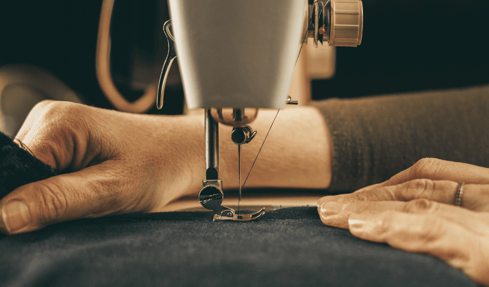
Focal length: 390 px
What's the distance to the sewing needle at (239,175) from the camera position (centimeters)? 17.4
